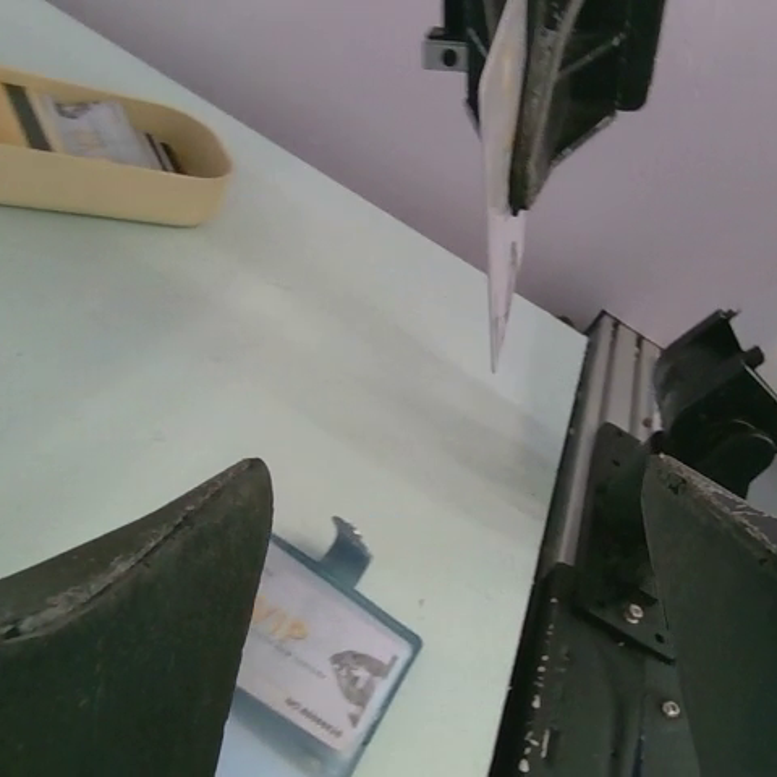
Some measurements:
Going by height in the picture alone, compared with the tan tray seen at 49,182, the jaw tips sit lower.
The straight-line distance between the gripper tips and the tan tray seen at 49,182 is 0.380 m.
